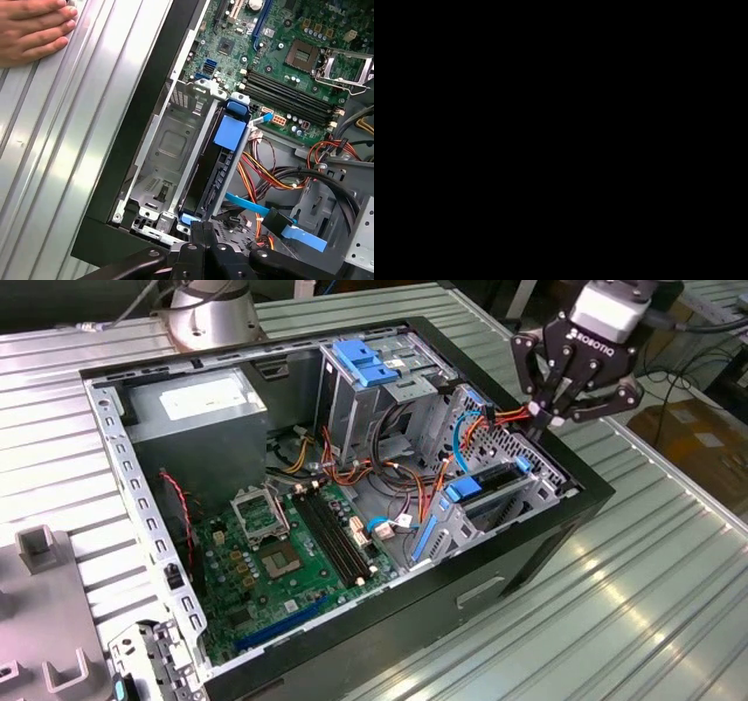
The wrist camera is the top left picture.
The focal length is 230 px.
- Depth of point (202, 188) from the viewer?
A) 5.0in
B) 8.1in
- B
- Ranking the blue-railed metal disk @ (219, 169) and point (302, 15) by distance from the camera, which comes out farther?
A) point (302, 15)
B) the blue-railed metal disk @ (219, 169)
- A
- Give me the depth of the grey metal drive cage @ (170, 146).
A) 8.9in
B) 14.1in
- B
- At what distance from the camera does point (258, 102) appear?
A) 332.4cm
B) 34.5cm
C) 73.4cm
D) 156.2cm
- B
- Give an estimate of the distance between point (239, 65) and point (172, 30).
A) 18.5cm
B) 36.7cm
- A
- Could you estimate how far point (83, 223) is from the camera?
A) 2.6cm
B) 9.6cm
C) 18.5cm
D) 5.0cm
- C
